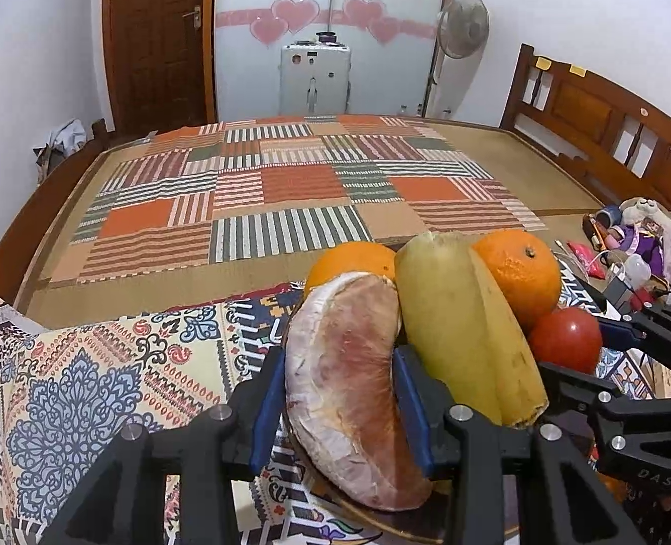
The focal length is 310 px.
<question>Tell me how far into the scene the patterned tablecloth @ column 91, row 384 sits, measured from the camera. Answer in meters.</question>
<answer>0.144 m</answer>
<question>Which is nearer to the camera, would you say: the spot at column 260, row 252 or the spot at column 468, row 139?</question>
<answer>the spot at column 260, row 252</answer>
<question>Can the camera see the peeled pomelo wedge right now?</question>
<answer>yes</answer>
<question>I need to know: is the spot at column 487, row 432 nearer the camera than the spot at column 591, row 351 is?</question>
<answer>yes</answer>
<question>Where along the depth axis is the striped quilt @ column 292, row 188, counting from the camera in meters?</question>
<answer>0.668 m</answer>
